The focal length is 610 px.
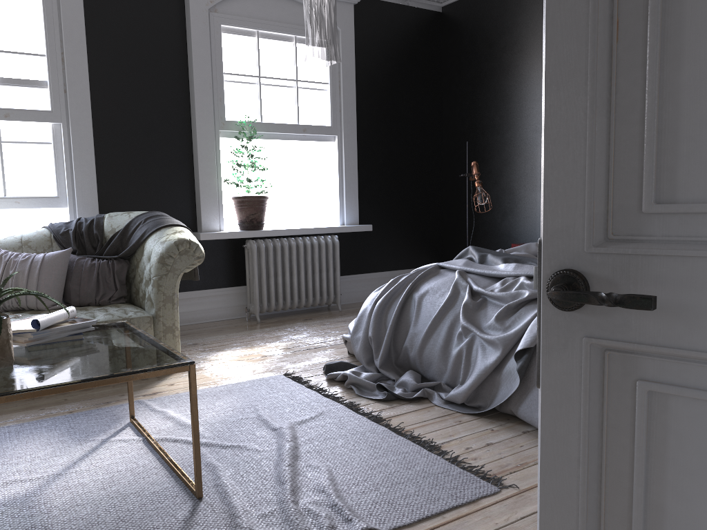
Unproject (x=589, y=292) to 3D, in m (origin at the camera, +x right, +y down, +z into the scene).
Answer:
(0.40, 0.03, 1.04)

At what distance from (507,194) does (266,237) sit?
2.74 metres

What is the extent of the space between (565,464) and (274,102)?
5717 millimetres

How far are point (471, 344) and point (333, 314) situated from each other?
122 inches

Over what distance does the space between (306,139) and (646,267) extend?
5832 mm

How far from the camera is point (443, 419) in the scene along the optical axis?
3275 millimetres

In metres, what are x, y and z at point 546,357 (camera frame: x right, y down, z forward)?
(0.37, 0.16, 1.18)

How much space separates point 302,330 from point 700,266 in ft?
15.8

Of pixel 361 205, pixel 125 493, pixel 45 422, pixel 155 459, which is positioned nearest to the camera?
pixel 125 493

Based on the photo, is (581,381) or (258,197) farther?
(258,197)

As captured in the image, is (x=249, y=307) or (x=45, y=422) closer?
(x=45, y=422)

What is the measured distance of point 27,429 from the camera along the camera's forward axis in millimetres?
3254

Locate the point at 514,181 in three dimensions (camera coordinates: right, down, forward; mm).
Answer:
(1785, -1069, 6806)

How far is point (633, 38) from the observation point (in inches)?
40.8

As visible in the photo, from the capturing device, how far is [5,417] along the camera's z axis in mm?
3480

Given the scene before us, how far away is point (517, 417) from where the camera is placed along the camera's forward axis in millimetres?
3263

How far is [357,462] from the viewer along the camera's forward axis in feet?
8.98

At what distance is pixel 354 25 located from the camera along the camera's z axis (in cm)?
687

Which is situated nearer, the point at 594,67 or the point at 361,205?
the point at 594,67

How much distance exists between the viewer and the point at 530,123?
6.55 metres

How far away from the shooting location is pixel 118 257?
469cm

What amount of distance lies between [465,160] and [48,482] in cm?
594

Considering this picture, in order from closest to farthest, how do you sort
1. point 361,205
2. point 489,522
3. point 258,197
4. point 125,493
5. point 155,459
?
point 489,522 < point 125,493 < point 155,459 < point 258,197 < point 361,205
